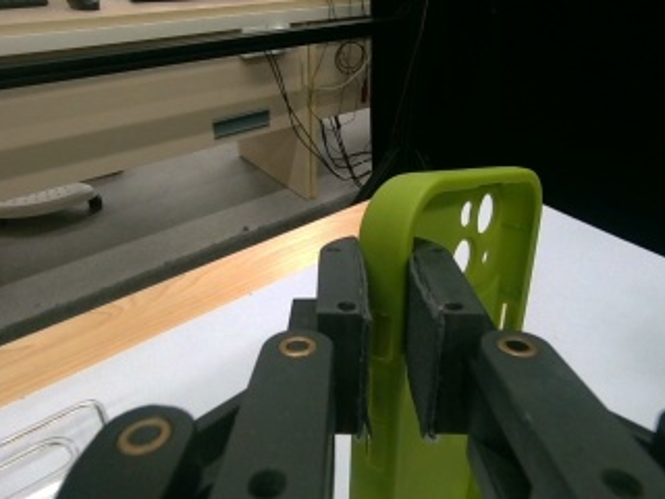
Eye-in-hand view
What's the depth of the spot at (x=115, y=175) in this frame? Report lengths in cm. Number only.
Answer: 202.2
Pick the nearer of the case located at (x=456, y=223) and the spot at (x=358, y=96).
Answer: case located at (x=456, y=223)
Quick one: depth of the spot at (x=616, y=398)? Report lengths in cm. Number only.
Answer: 35.0
